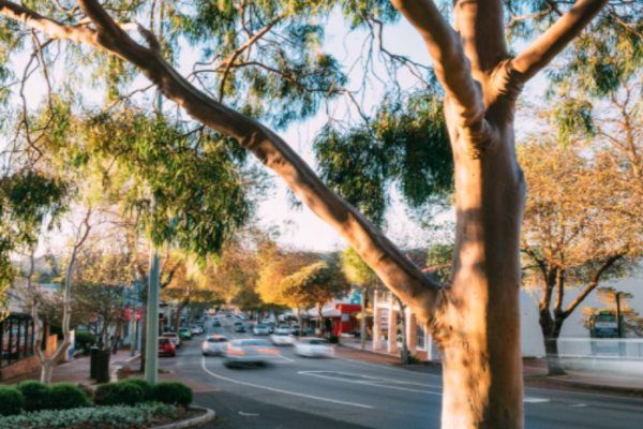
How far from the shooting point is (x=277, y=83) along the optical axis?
381 inches

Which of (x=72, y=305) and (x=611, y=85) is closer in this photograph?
(x=611, y=85)

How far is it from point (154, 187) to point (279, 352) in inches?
1405

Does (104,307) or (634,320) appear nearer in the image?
(104,307)

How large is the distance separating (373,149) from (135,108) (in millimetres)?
3584

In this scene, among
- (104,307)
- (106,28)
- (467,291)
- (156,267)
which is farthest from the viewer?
(104,307)

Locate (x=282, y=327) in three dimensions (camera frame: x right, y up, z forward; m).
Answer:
(-4.35, -12.57, 69.00)

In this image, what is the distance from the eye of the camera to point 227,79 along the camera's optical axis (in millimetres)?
9828

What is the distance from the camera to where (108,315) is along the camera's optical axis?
25922 millimetres

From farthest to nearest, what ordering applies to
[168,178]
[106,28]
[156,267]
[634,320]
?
[634,320]
[156,267]
[168,178]
[106,28]

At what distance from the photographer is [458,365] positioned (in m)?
3.96

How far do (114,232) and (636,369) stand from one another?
72.3 ft

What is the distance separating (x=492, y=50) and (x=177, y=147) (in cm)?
452

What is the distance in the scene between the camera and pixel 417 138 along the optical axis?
7527 millimetres

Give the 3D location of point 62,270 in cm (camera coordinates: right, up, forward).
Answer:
(-1035, -225, 2483)

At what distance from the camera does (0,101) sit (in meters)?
9.67

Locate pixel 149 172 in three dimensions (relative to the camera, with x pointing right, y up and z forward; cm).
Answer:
(-224, 55, 807)

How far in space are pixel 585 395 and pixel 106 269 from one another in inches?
738

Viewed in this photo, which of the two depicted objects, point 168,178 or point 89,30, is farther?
point 168,178

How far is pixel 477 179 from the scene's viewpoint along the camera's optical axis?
164 inches

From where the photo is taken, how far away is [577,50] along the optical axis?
8602 mm

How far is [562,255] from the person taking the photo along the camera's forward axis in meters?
22.1

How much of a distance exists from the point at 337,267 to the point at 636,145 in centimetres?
4117
